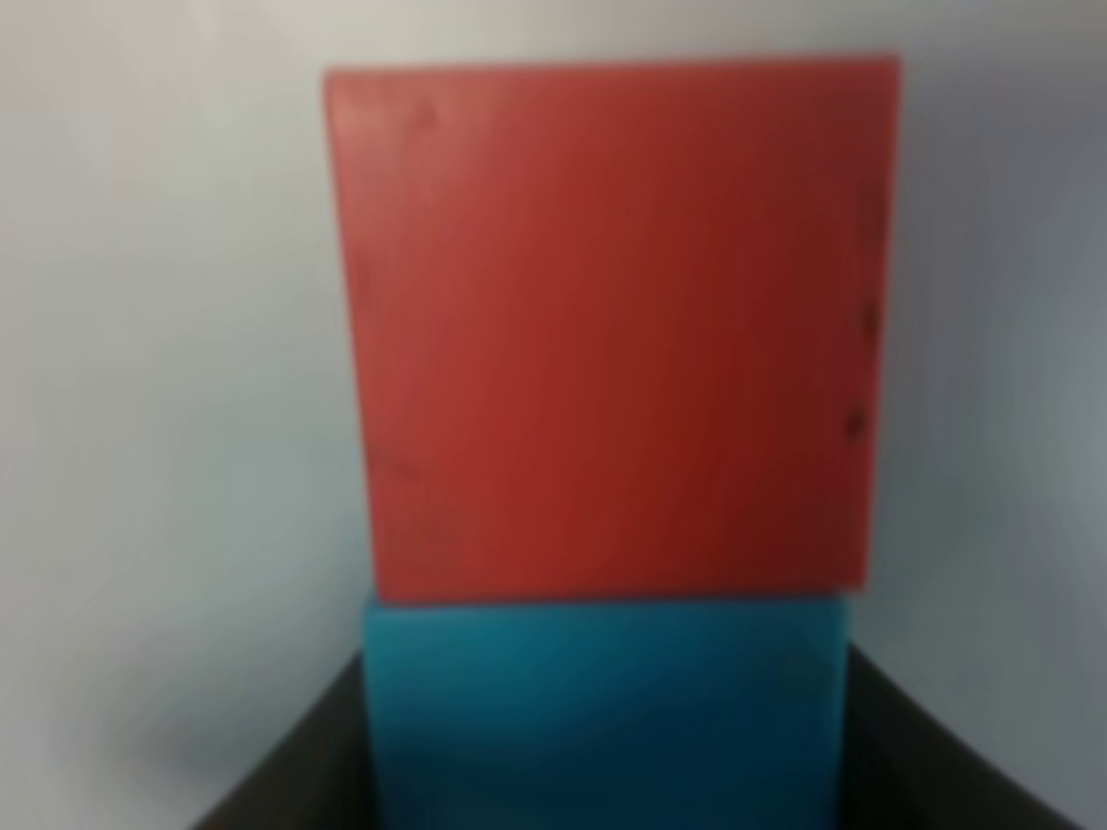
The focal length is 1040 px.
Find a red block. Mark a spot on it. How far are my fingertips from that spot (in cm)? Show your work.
Where the fingertips would meet: pixel (590, 689), depth ≈ 12.0 cm
Red block: pixel (616, 267), depth ≈ 8.9 cm
Ahead = object depth - fingertip depth = 8.9 - 12.0 = -3.1 cm
Right of the fingertips ≈ 0.1 cm
Down from the fingertips ≈ -4.4 cm
Distance = sqrt(ahead^2 + right^2 + down^2) = sqrt((-3.1)^2 + 0.1^2 + (-4.4)^2) = 5.4 cm
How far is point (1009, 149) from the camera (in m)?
0.13
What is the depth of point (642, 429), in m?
0.09
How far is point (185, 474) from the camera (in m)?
0.14
